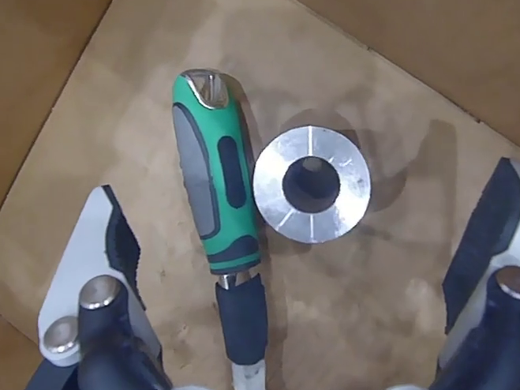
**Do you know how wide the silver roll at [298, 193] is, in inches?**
1.5

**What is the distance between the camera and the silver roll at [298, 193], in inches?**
5.3

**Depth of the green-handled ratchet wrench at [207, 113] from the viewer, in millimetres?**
151

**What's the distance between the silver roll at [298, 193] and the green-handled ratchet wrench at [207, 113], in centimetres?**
5.0

